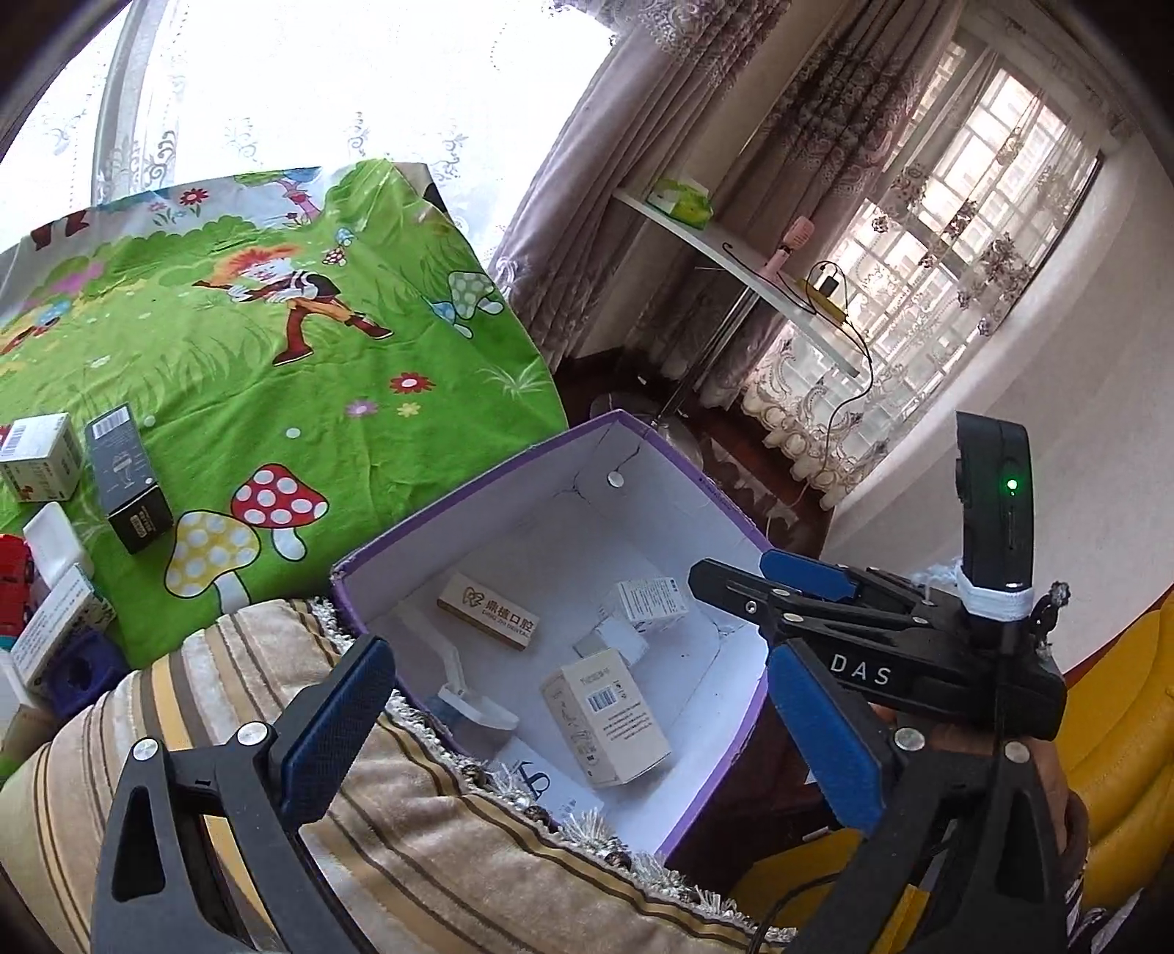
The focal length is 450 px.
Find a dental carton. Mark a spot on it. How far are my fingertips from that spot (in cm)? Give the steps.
Where the fingertips would meet: pixel (578, 625), depth ≈ 13.1 cm
Dental carton: pixel (487, 609), depth ≈ 34.2 cm
Forward = object depth - fingertip depth = 34.2 - 13.1 = 21.1 cm
Right of the fingertips ≈ -7.1 cm
Down from the fingertips ≈ 4.4 cm
Straight-line distance = √(forward² + right² + down²) = √(21.1² + (-7.1)² + 4.4²) = 22.7 cm
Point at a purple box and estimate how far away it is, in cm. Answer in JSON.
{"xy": [514, 470], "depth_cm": 32.6}
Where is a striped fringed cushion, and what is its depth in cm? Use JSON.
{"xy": [440, 844], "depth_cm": 10.5}
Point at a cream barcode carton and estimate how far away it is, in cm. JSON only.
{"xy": [608, 723], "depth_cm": 29.0}
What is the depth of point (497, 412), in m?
0.35
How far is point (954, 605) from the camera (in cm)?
14.3
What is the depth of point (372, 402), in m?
0.30
